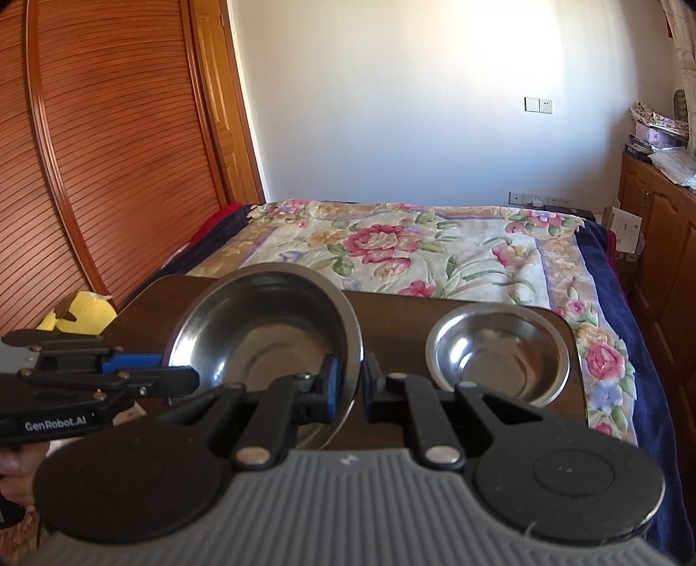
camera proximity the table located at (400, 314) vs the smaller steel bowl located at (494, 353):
the smaller steel bowl
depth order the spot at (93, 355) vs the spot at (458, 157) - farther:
the spot at (458, 157)
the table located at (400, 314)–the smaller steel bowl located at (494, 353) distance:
12 centimeters
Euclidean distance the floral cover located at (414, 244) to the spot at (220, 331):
94 centimeters
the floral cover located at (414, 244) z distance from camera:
107 centimeters
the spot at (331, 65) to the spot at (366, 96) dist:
32 centimeters
